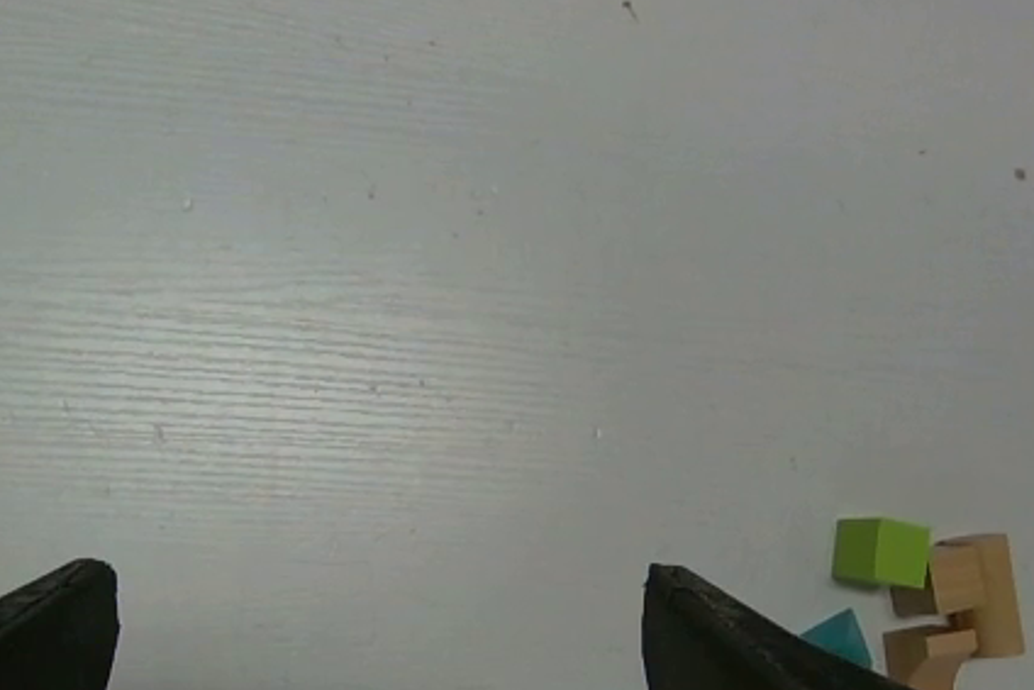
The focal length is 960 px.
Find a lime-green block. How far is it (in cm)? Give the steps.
Location: (879, 552)
Edge pixels: (877, 583), (885, 520)
Span in the image = √((885 - 877)² + (583 - 520)²) = 64 px
Real span ≈ 2.5 cm
Depth = focal length × real span / span in the image = 960 × 2.5 / 64 = 37.5 cm
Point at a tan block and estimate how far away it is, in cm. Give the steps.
Location: (954, 579)
Edge pixels: (938, 544), (938, 613)
Span in the image = 613 - 544 = 69 px
Real span ≈ 2.8 cm
Depth = focal length × real span / span in the image = 960 × 2.8 / 69 = 39.0 cm
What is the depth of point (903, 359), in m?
0.42
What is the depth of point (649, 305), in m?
0.39
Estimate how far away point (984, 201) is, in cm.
43.4
